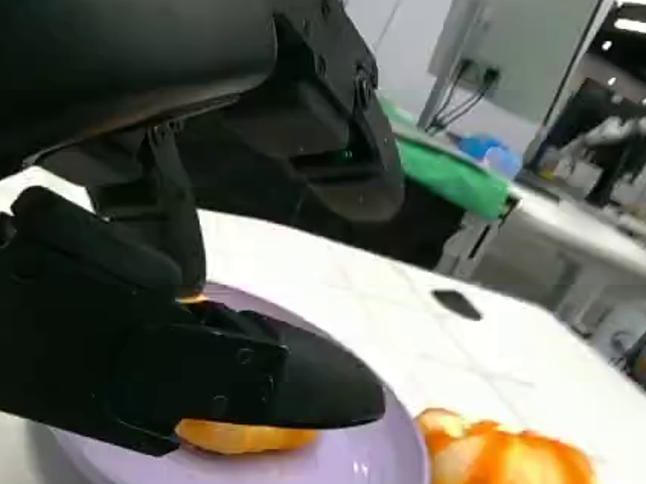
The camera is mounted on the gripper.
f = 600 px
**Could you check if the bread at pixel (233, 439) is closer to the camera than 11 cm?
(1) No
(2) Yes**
1

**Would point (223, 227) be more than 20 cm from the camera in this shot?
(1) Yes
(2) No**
1

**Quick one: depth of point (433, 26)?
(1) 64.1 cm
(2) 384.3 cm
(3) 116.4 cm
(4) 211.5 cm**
4

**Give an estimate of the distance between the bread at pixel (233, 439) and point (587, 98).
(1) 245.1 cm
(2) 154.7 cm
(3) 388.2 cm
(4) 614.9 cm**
1

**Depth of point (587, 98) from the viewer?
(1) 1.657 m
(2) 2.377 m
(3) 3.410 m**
2

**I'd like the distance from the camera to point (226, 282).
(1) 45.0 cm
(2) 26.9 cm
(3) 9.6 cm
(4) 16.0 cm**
1

